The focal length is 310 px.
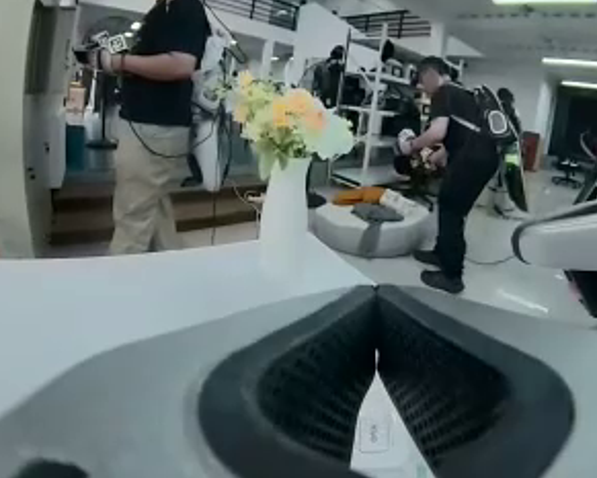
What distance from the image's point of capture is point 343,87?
3.377m

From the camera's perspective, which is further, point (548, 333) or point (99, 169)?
point (99, 169)

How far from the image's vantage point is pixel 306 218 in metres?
0.615

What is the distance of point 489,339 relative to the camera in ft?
0.235

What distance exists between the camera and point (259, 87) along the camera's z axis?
42.8cm

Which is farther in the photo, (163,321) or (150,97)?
(150,97)

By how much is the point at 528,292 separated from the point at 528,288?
57 mm

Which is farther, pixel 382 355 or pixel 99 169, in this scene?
pixel 99 169

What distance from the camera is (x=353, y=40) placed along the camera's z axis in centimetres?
314.5

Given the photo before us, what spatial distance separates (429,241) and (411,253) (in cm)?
28.1

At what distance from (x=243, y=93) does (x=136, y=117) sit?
37.11 inches

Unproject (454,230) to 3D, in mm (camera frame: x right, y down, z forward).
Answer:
(979, -11, 1843)

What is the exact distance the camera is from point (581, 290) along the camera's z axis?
169 mm

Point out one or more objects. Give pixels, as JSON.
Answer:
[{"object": "pack", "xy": [394, 458]}]

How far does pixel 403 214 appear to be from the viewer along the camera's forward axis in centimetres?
237.1

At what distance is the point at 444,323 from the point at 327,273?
0.576 meters

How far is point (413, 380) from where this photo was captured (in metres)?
0.098

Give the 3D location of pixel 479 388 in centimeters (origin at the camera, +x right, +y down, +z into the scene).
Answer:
(4.1, 3.9, 6.8)
